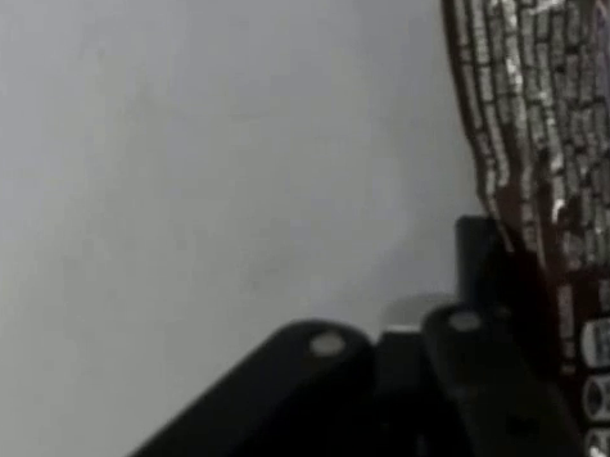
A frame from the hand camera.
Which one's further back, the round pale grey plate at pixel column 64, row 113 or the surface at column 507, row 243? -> the round pale grey plate at pixel column 64, row 113
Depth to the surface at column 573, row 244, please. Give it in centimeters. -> 14.2 cm
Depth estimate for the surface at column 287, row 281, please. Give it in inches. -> 7.1 in
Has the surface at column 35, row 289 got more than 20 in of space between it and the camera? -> no
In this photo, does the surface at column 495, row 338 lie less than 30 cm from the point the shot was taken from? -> yes
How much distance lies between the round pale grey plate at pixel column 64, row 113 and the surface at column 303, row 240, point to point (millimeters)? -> 52 mm
